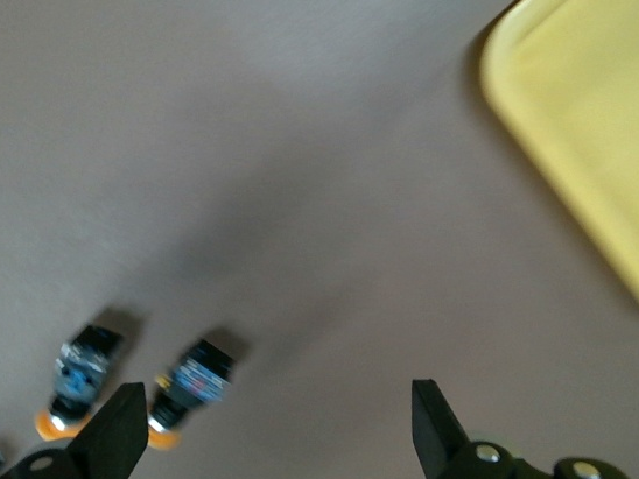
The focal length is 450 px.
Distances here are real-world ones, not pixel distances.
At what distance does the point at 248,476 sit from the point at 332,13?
372 millimetres

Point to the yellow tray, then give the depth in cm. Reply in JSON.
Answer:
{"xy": [610, 141], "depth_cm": 30.0}

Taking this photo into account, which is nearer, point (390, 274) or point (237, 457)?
point (390, 274)

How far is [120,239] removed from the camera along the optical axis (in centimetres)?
31.6

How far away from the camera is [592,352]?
0.36 metres

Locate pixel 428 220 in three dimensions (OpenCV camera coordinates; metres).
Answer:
(0.076, -0.013, 0.317)

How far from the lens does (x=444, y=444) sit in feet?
0.38

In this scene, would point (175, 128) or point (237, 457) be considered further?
point (237, 457)

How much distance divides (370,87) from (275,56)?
0.06 meters

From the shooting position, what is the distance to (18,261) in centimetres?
31.9

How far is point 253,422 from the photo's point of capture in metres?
0.38

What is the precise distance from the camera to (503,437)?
1.270 feet

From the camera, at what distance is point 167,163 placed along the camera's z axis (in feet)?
0.98

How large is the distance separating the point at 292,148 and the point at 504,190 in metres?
0.15

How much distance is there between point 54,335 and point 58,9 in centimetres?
23.1

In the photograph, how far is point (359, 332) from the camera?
0.35 metres

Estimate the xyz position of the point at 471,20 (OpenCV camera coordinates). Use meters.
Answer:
(0.093, -0.134, 0.271)

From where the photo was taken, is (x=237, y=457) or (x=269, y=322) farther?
(x=237, y=457)
